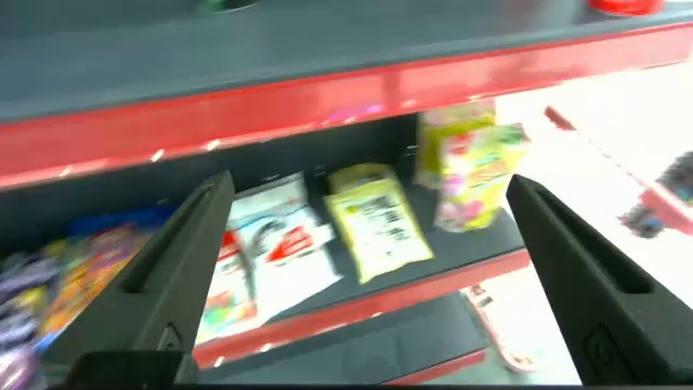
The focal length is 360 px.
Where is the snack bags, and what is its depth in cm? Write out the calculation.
Pixel: (378, 222)
Opposite edges: (339, 233), (408, 203)
Size in the image = √((408 − 339)² + (233 − 203)²) = 75 px
Real size ≈ 14.5 cm
Depth = focal length × real size / size in the image = 360 × 14.5 / 75 = 69.6 cm
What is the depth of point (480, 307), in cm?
94.6
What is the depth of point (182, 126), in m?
0.253
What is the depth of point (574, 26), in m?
0.313
